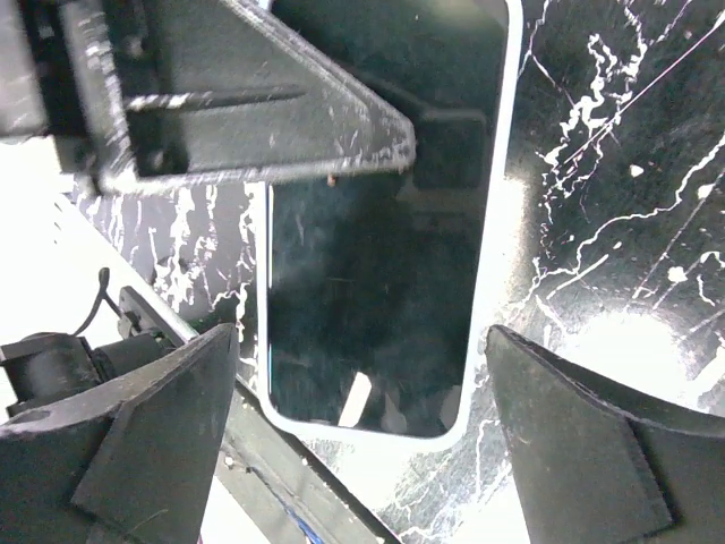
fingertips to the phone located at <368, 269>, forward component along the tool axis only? about 0.5 in
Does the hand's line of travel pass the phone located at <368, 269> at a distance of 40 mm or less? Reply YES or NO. YES
